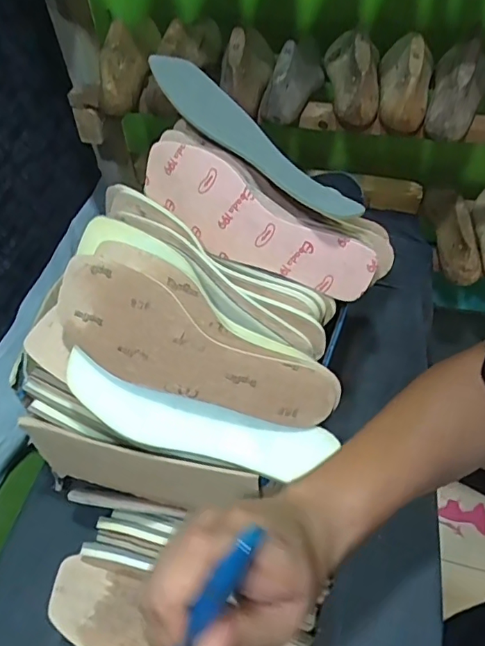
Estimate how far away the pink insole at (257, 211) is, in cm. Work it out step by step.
Edges: (149, 151), (362, 293)
Real size ≈ 24.3 cm
Apparent size = √((362 − 149)² + (293 − 151)²) = 256 px
Focal length ≈ 510 px
Distance from the camera = focal length × real size / apparent size = 510 × 24.3 / 256 = 48.4 cm
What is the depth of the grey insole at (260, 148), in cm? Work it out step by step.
Edges: (150, 58), (344, 220)
Real size ≈ 24.3 cm
Apparent size = √((344 − 150)² + (220 − 58)²) = 253 px
Distance from the camera = focal length × real size / apparent size = 510 × 24.3 / 253 = 49.0 cm
